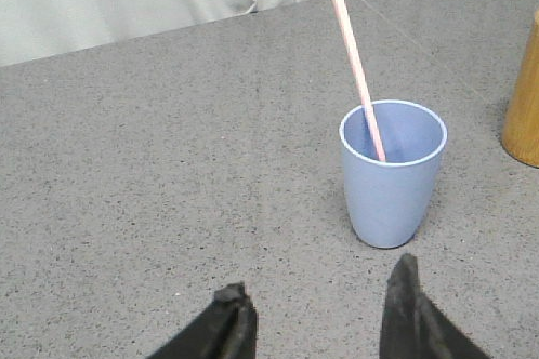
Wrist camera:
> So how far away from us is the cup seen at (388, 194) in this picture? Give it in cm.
Around 38.2 centimetres
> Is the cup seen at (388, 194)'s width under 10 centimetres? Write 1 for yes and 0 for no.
1
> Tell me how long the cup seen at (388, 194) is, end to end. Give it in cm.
Around 11.8 centimetres
